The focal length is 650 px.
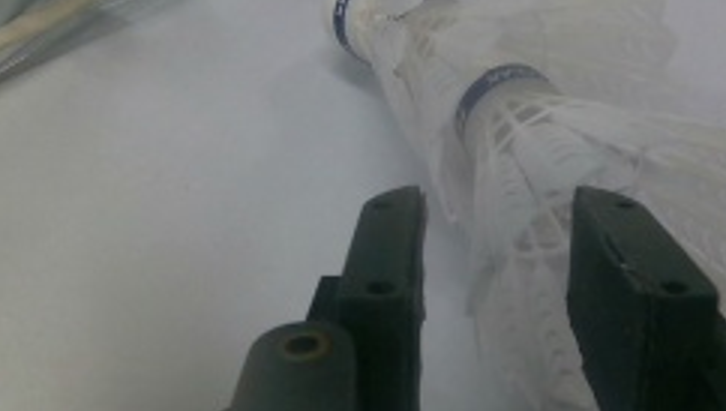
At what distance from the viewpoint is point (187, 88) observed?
222mm

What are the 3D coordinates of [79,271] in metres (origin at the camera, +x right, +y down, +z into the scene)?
(-0.075, 0.018, 0.183)

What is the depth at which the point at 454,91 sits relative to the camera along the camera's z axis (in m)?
0.14

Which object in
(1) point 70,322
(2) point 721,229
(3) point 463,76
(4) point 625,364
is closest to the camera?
(4) point 625,364

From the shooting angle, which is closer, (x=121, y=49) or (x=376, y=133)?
(x=376, y=133)

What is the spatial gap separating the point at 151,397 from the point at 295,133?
0.08m

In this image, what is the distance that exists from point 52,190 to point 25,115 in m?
0.04

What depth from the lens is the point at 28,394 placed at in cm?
16.3

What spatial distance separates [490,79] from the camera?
136 mm

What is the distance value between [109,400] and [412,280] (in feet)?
0.35

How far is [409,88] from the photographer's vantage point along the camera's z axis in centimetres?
15.7

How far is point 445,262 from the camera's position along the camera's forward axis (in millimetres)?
155

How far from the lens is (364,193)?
175 millimetres

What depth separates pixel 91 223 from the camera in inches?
7.61

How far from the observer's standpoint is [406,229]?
91 mm

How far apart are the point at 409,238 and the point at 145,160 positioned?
13.8cm

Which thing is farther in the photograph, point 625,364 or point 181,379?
point 181,379

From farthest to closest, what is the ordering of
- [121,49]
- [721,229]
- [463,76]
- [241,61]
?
[121,49]
[241,61]
[463,76]
[721,229]

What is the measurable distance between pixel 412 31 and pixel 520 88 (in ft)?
0.14

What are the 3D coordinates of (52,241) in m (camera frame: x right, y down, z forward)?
(-0.086, 0.010, 0.192)

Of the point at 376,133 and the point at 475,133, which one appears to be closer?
the point at 475,133

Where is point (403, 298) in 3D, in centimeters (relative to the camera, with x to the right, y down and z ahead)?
(0.5, 1.1, 7.4)

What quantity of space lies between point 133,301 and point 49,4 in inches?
5.59
